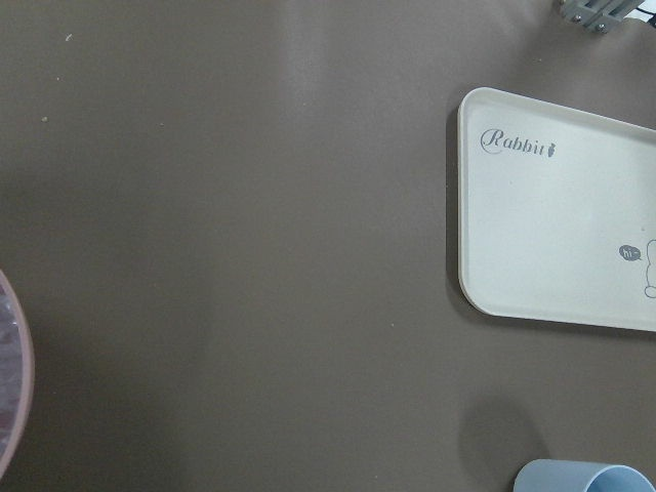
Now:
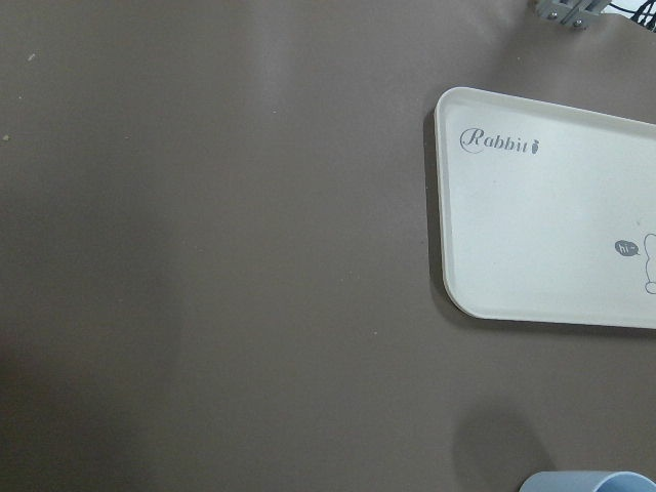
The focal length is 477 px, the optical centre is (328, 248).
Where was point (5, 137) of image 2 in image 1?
[44, 119]
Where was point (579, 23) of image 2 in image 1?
[602, 27]
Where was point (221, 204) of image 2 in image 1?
[252, 194]
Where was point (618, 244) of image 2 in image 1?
[622, 249]
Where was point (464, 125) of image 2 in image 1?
[486, 126]
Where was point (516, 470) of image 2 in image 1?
[515, 458]
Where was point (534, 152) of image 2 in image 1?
[550, 155]
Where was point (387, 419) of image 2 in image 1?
[401, 406]
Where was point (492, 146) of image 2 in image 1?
[511, 147]
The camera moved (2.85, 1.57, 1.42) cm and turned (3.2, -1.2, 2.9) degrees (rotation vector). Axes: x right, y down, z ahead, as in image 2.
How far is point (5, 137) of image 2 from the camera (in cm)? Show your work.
In image 1: (44, 119)
Lens distortion: small
Without the rotation = (44, 119) rotated by (-3.2, 1.2, -2.9) degrees = (55, 162)
Disparity in x = 55 − 5 = 50 px
Pixels from centre = 55 − 328 = -273 px
Depth = (focal length × move right − pixels from centre × move ahead) / disparity = (477 × 2.85 − (-273) × 1.42) / 50 = (1359.45 − (-387.66)) / 50 = 1747.11 / 50 = 34.9 cm
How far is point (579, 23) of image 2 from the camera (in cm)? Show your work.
In image 1: (602, 27)
Lens distortion: small
Without the rotation = (602, 27) rotated by (-3.2, 1.2, -2.9) degrees = (598, 43)
Disparity in y = 43 − 23 = 20 px
Pixels from centre = 43 − 248 = -205 px
Depth = (focal length × move down − pixels from centre × move ahead) / disparity = (477 × 1.57 − (-205) × 1.42) / 20 = (748.89 − (-291.1)) / 20 = 1039.99 / 20 = 52.0 cm
